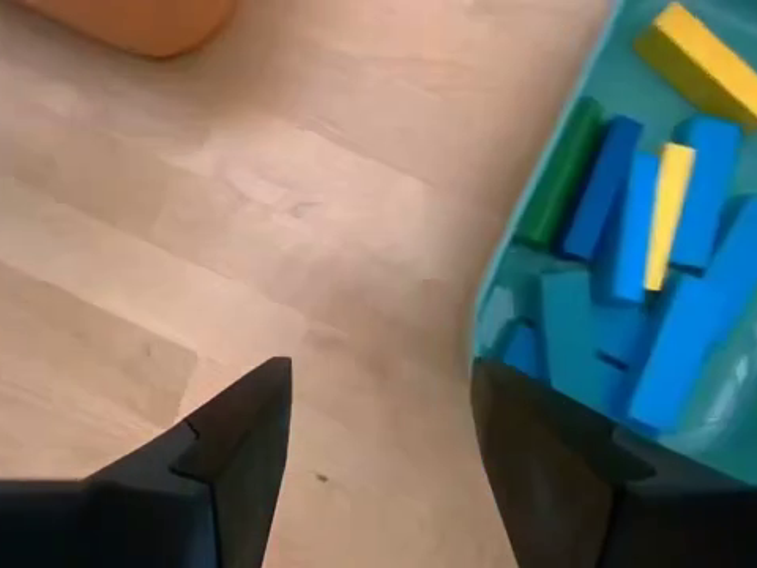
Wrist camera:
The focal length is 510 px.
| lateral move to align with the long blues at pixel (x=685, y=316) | right: 162 millimeters |
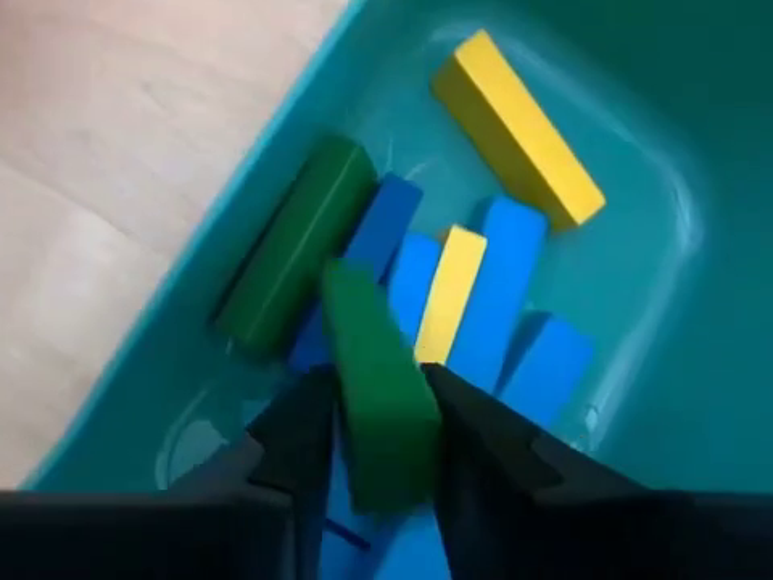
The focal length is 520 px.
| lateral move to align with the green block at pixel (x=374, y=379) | left: 2 millimeters |
